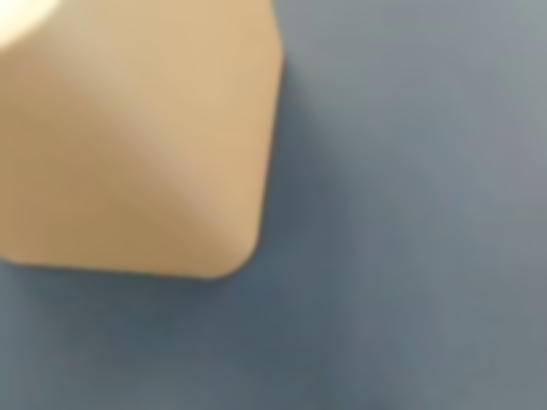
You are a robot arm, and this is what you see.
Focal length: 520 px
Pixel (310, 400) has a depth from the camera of 14.8 cm.
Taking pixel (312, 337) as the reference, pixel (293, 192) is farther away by 2.4 cm.
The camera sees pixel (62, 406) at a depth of 16.3 cm.
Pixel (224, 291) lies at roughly 16.9 cm from the camera.
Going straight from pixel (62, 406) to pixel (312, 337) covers 8.5 cm.
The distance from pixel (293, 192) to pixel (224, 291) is 4.1 cm.
